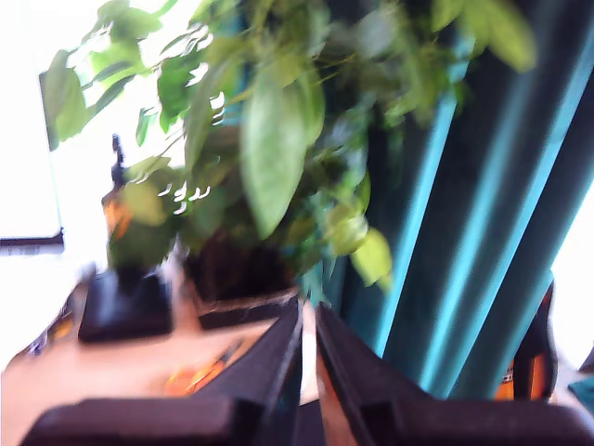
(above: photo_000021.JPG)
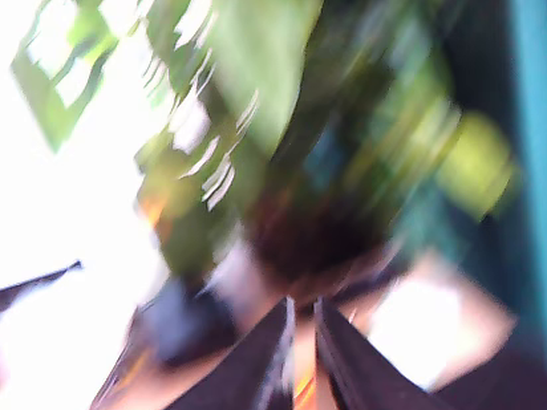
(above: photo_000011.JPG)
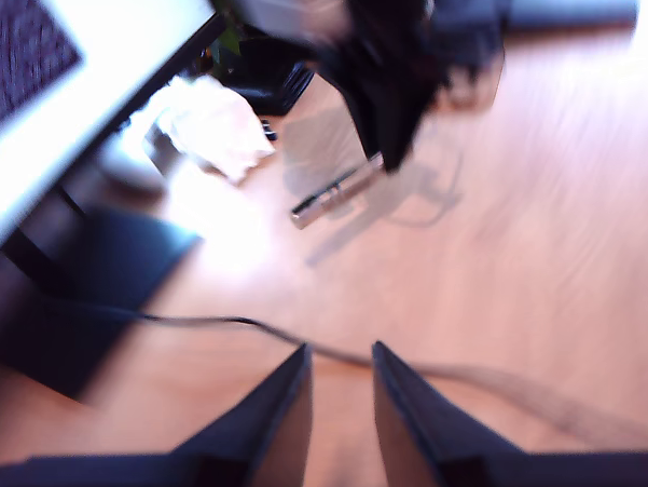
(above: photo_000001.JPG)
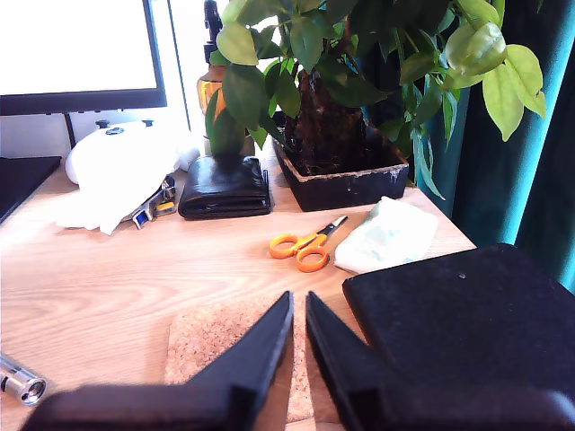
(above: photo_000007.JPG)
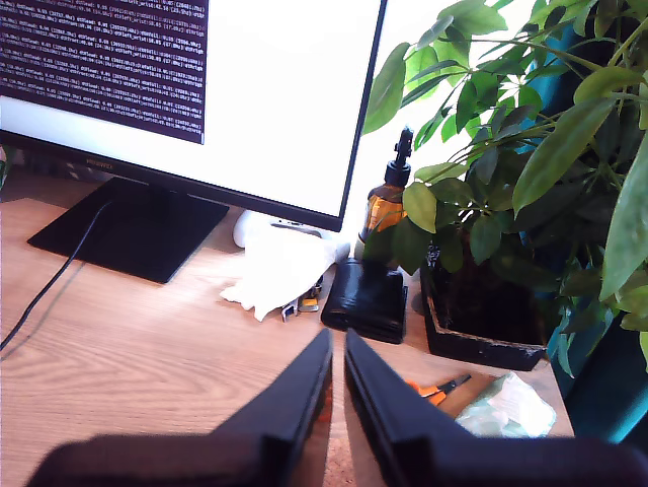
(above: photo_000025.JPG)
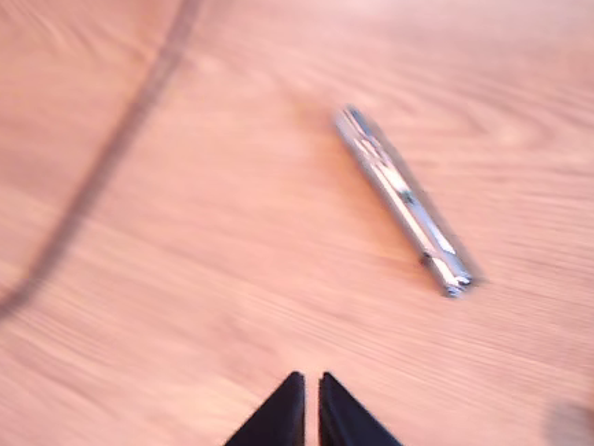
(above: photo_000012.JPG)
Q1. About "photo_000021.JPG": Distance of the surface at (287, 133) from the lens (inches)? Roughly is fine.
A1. Around 9 inches.

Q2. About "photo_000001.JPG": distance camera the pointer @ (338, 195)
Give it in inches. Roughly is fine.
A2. Roughly 12 inches.

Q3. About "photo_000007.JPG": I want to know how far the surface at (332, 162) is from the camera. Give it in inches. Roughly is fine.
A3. It's roughly 19 inches from the lens.

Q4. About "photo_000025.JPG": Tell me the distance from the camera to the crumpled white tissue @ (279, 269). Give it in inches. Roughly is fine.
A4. Approximately 21 inches.

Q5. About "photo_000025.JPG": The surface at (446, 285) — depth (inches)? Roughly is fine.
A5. Somewhere near 21 inches.

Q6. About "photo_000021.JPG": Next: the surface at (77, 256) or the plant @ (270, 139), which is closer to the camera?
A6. The plant @ (270, 139) is nearer the lens.

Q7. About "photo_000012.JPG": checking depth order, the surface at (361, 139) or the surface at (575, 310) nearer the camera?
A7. Closer: the surface at (575, 310)

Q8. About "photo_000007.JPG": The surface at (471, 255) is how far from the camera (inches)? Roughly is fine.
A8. Somewhere near 12 inches.

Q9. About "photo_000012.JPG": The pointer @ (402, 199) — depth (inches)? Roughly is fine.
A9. Maybe 12 inches.

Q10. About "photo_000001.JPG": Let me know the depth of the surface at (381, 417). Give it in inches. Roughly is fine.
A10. Looks like 5 inches.

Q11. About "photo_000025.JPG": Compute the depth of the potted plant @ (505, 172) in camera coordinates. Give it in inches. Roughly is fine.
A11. Estimated at 16 inches.

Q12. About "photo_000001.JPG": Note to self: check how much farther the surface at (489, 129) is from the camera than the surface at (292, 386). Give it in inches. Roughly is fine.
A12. by 11 inches

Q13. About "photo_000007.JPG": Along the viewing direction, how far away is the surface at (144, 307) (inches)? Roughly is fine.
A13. The camera is 12 inches from the surface at (144, 307).

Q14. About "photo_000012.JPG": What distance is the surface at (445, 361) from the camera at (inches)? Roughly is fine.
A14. The depth is 11 inches.

